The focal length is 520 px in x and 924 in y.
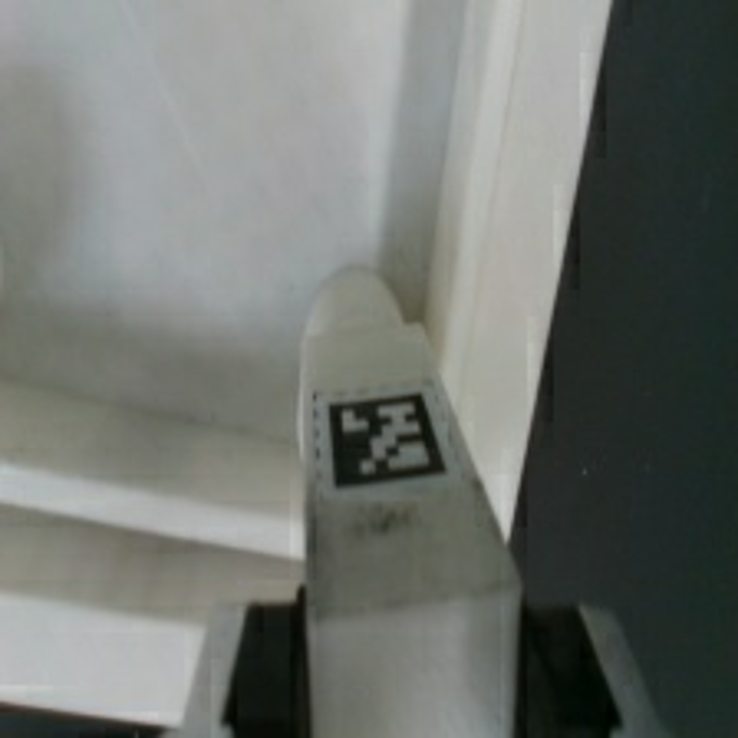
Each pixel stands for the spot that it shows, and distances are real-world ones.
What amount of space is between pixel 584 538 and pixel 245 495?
12.1cm

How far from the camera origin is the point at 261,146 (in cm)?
14.6

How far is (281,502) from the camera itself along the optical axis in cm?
15.0

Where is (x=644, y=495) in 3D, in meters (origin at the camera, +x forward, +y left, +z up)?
(0.189, -0.098, -0.027)

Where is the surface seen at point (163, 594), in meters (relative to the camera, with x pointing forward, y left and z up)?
(0.145, 0.059, -0.036)

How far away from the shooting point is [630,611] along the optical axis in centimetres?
19.9

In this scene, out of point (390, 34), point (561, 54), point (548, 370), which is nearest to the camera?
point (561, 54)

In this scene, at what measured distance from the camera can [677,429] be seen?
185mm

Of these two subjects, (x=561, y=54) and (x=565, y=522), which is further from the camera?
(x=565, y=522)

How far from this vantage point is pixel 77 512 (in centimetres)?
13.4

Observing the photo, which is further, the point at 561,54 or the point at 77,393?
the point at 77,393

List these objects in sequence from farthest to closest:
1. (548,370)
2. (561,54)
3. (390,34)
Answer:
(548,370) → (390,34) → (561,54)

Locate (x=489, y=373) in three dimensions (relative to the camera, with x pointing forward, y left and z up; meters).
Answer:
(0.138, -0.031, -0.002)

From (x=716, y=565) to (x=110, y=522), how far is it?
0.211 m

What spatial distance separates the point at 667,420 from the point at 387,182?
11.2 centimetres

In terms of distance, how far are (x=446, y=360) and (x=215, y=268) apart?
6.8cm

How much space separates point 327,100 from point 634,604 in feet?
0.508

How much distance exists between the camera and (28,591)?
0.135m

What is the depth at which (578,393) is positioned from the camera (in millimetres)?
177

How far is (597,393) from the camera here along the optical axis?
7.00 inches

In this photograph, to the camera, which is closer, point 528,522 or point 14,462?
point 14,462

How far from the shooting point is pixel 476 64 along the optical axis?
0.130 m

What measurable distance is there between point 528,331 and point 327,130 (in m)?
0.063
